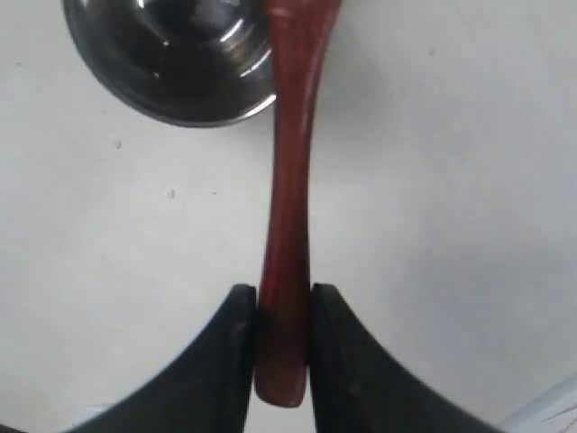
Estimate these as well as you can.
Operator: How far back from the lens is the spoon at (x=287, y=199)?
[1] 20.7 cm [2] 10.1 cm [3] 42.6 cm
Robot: 2
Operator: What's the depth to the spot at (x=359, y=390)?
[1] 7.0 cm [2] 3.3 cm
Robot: 1
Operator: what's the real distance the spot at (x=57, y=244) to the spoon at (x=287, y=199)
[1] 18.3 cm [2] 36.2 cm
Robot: 1
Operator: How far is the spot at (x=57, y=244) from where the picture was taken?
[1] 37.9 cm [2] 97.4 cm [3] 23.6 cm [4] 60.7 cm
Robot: 3
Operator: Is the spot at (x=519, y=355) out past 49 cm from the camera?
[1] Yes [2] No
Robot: 2
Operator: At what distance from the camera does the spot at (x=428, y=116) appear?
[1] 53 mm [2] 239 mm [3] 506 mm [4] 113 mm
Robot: 2
